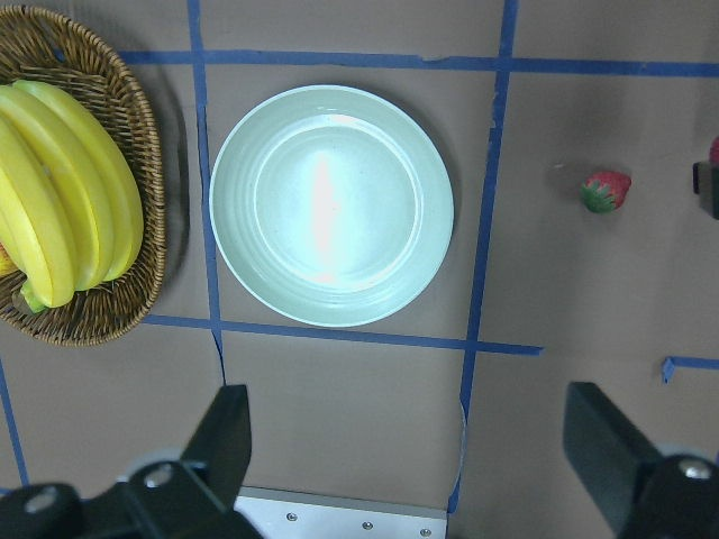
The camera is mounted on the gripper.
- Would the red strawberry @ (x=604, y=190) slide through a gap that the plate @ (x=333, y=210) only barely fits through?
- Yes.
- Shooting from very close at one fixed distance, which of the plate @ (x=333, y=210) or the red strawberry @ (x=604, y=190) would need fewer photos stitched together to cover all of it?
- The red strawberry.
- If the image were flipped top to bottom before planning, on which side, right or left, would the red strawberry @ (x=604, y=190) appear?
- Right.
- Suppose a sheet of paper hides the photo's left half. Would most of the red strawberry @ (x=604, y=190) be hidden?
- No.
